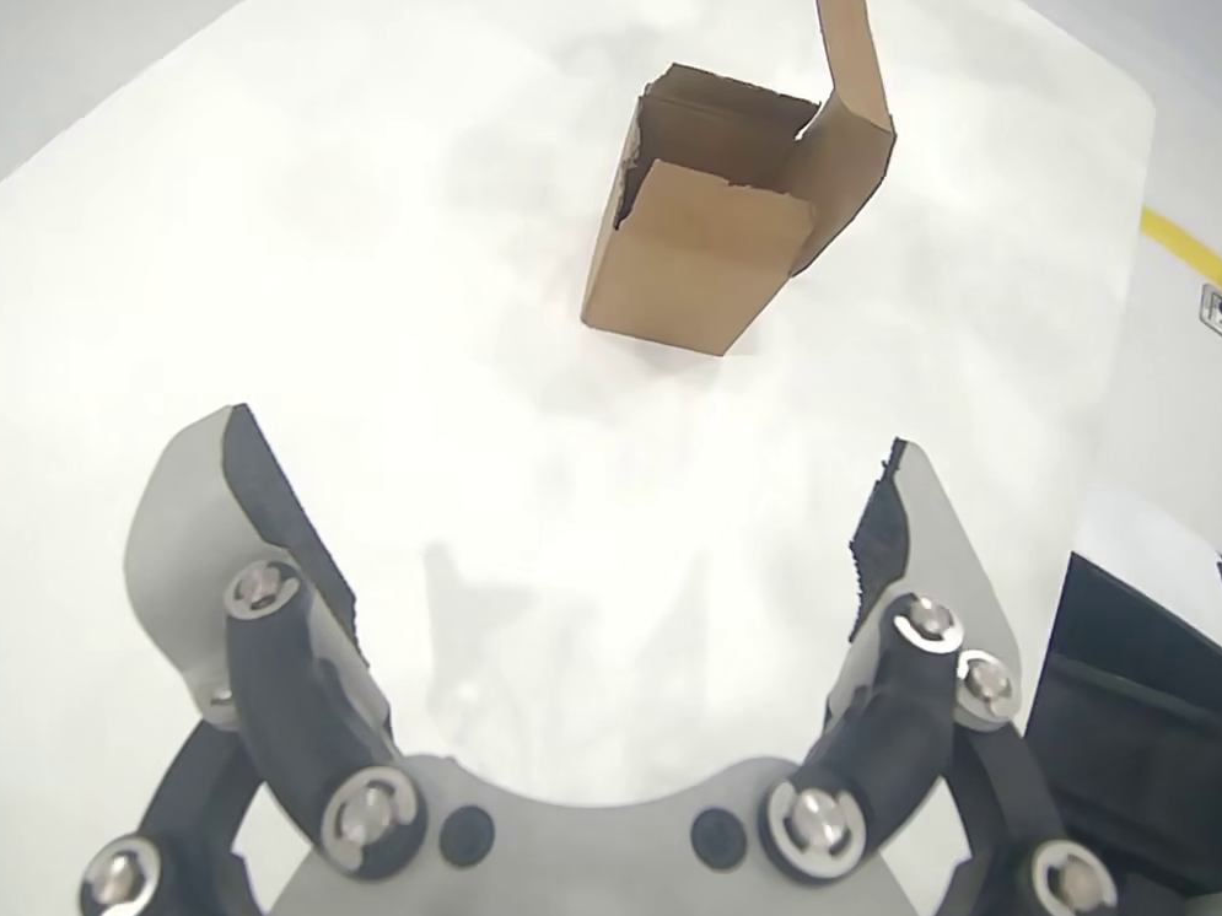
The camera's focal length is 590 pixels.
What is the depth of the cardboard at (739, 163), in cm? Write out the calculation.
Actual span ~ 17.0 cm
Endpoints: (586, 321), (869, 31)
Span in the image = sqrt((869 - 586)**2 + (321 - 31)**2) = 405 px
Distance = focal length * actual span / span in the image = 590 * 17.0 / 405 = 24.8 cm
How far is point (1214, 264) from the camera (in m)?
1.283
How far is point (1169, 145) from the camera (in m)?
1.402
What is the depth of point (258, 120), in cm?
31.7
